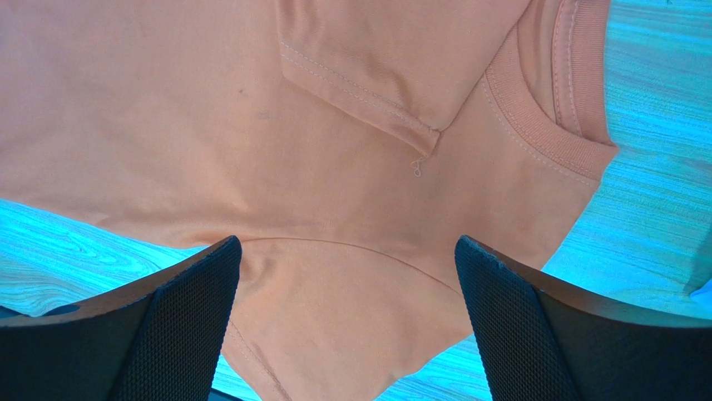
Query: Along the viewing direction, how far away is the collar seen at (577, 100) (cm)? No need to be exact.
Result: 21 cm.
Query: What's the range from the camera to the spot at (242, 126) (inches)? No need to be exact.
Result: 10 in.
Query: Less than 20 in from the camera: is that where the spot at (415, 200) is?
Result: Yes.
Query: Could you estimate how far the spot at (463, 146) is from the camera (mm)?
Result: 225 mm.
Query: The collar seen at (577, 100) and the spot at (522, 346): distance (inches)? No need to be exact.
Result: 7 in.
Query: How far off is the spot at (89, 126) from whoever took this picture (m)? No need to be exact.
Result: 0.28 m.
